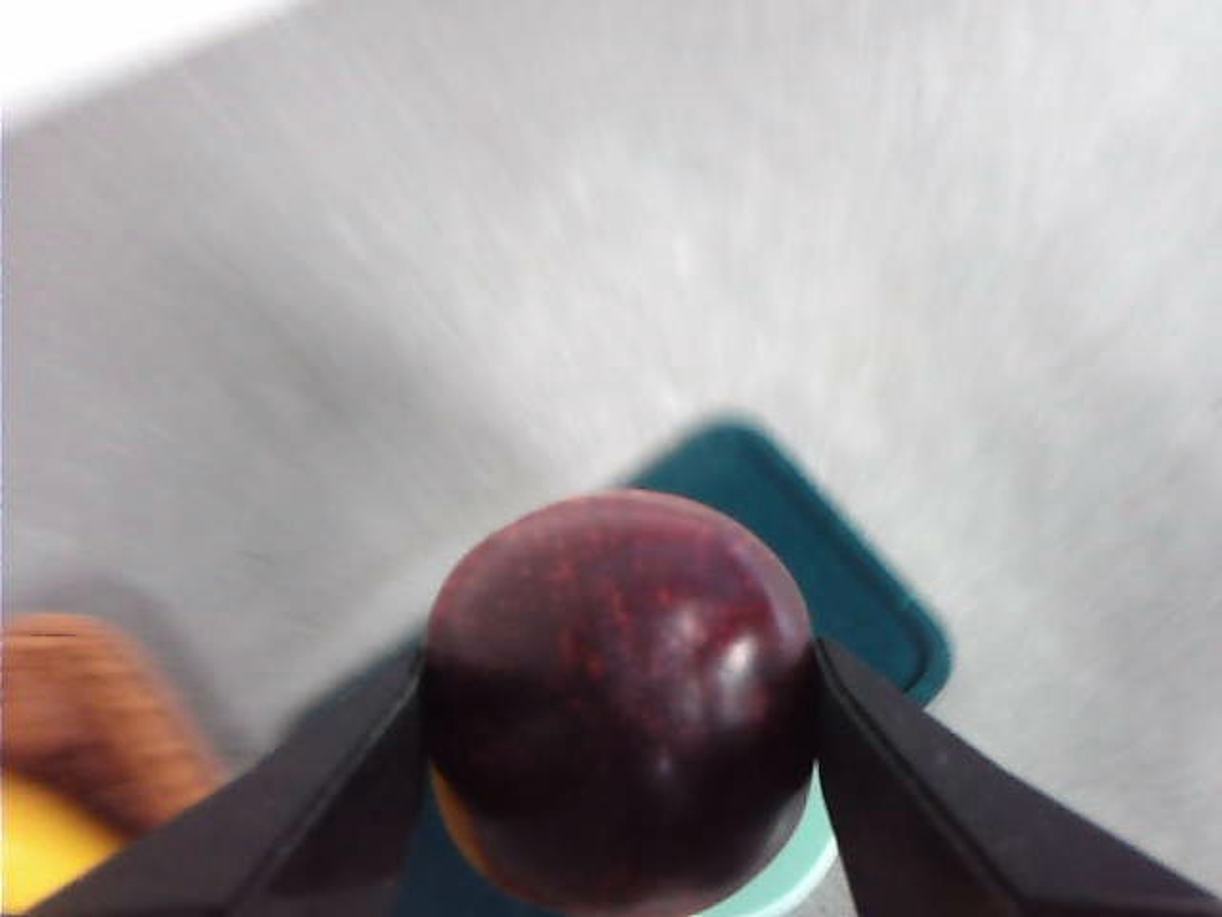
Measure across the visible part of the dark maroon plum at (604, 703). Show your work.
Real span ~ 4.9 cm
Opposite edges: (426, 703), (814, 703)
Span in pixels = 814 - 426 = 388 px
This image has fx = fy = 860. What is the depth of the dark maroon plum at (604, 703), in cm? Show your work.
Distance = focal length * real span / span in pixels = 860 * 4.9 / 388 = 10.9 cm
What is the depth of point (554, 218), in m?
0.468
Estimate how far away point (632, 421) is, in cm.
42.8
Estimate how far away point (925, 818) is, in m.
0.082
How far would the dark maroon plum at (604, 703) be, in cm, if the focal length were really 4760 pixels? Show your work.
Distance = focal length * real span / span in pixels = 4760 * 4.9 / 388 = 60.1 cm
